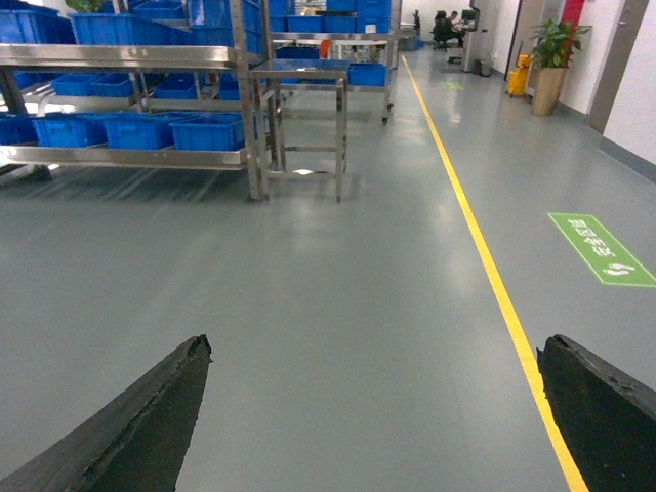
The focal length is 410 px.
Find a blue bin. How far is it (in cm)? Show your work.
Position in the image: (83, 128)
Edge pixels: (69, 115), (69, 147)
Apparent size = 147 - 115 = 32 px
Real size ≈ 18.7 cm
Depth = focal length * real size / apparent size = 410 * 18.7 / 32 = 239.6 cm
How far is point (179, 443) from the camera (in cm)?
8.6
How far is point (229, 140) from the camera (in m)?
2.340
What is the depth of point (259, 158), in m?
2.509
